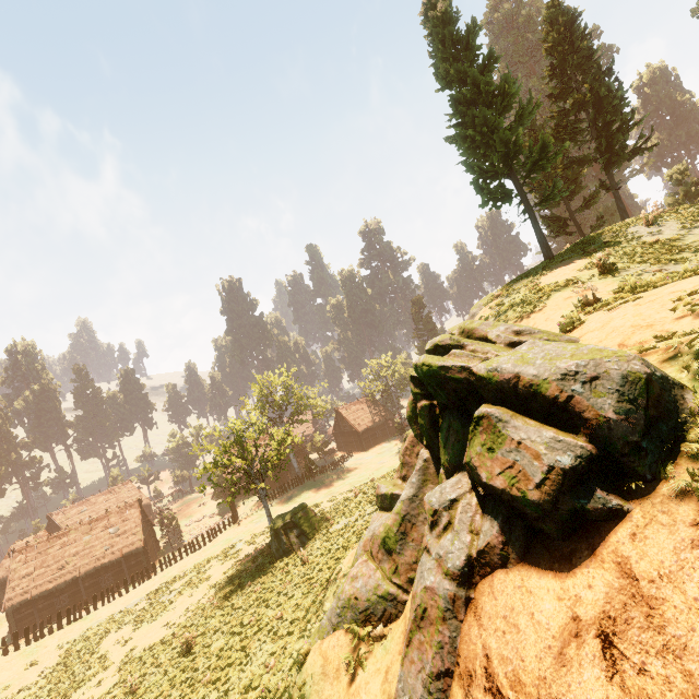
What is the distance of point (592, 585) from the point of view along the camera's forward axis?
3.77 meters

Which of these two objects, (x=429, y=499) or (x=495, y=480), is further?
(x=429, y=499)

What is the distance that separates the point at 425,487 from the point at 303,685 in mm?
4906

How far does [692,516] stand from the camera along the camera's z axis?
138 inches

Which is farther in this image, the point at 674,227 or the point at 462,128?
the point at 462,128

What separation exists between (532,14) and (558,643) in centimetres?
8312

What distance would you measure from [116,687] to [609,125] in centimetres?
4254

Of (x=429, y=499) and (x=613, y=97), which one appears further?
(x=613, y=97)

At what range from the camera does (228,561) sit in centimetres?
2900

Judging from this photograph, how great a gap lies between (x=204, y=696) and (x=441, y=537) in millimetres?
13019

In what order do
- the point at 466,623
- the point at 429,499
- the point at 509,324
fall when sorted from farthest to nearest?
the point at 509,324, the point at 429,499, the point at 466,623

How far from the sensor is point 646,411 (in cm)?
408

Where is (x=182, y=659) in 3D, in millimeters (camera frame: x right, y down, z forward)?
(-7945, 14770, 16672)

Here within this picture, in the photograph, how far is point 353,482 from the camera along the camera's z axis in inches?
1558

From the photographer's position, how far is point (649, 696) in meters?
3.01

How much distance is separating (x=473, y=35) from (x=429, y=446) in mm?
21793

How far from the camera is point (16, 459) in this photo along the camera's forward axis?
243 feet

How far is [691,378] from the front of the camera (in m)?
4.60

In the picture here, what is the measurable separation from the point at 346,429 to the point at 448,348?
55475 mm

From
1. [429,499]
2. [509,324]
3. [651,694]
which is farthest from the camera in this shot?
[509,324]

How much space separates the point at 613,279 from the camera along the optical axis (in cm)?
1239

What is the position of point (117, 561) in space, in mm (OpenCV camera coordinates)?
(-25732, 23553, 38750)

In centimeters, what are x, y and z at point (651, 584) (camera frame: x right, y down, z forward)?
(294, 229, 340)
